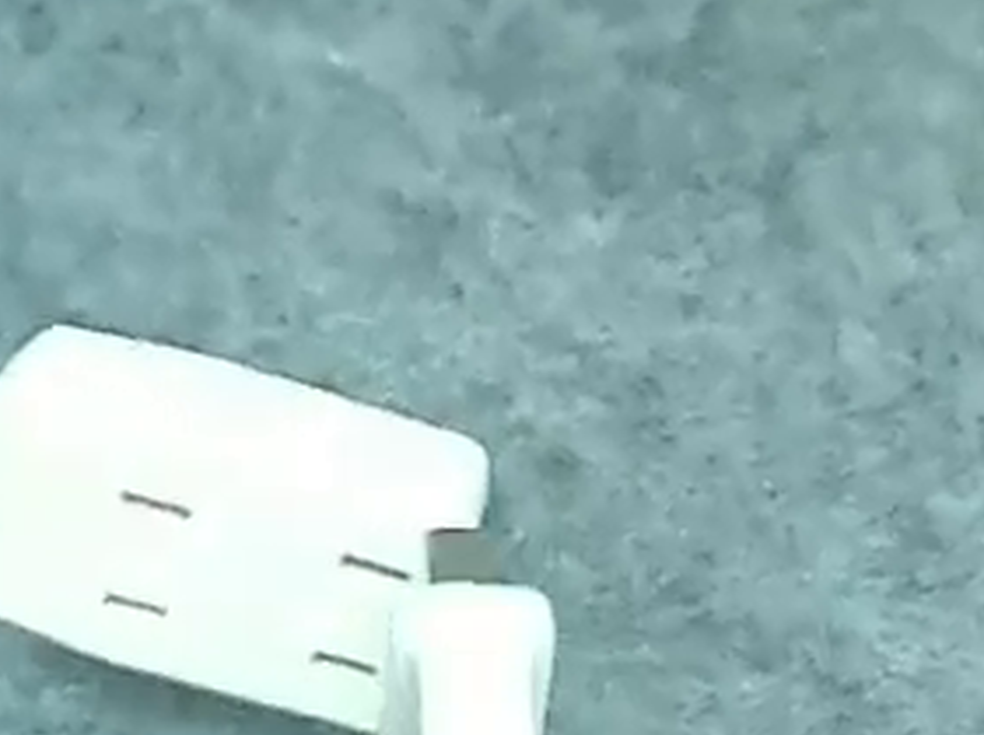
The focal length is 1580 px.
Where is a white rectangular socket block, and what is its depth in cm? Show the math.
Location: (194, 519)
Opposite edges: (140, 671), (231, 366)
Span in pixels = √((231 − 140)² + (671 − 366)²) = 318 px
Real span ≈ 3.3 cm
Distance from the camera = focal length × real span / span in pixels = 1580 × 3.3 / 318 = 16.4 cm
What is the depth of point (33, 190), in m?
0.154
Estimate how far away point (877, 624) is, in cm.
18.1
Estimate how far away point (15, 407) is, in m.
0.148
